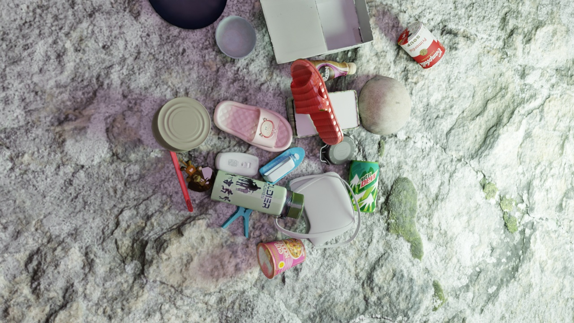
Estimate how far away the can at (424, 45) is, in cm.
123.7
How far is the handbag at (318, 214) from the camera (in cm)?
110.8
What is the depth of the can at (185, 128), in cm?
98.4
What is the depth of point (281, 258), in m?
1.05
